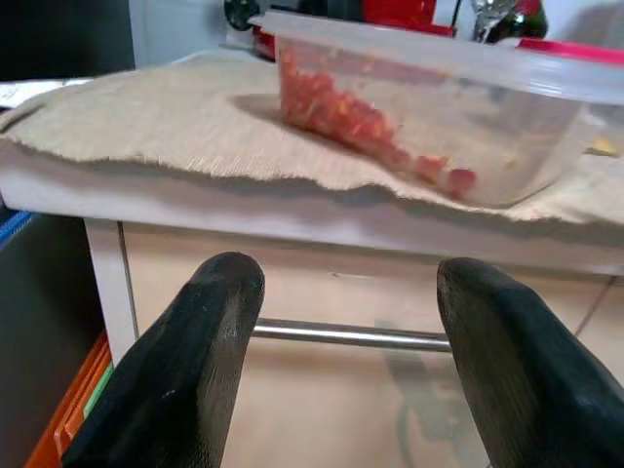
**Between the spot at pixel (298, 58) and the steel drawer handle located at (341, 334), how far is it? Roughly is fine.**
about 156 mm

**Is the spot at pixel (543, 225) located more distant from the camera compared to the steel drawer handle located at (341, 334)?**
no

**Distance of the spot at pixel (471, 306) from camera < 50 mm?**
no

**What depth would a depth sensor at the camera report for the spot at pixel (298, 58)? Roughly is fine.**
about 209 mm

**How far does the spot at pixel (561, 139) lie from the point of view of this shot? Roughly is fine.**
about 159 mm

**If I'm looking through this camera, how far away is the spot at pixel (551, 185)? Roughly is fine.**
about 202 mm

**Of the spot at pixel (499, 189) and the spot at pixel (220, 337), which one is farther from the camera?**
the spot at pixel (499, 189)

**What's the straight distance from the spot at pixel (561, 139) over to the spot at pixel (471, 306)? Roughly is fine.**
about 115 mm

